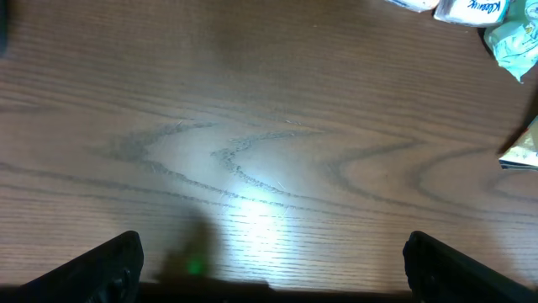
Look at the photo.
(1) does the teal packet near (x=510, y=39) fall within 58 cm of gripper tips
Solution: Yes.
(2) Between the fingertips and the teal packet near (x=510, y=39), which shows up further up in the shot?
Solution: The teal packet near (x=510, y=39).
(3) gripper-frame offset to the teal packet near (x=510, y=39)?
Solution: 21.8 cm right, 5.6 cm up and 19.5 cm forward.
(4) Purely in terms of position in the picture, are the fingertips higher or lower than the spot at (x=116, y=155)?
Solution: Lower.
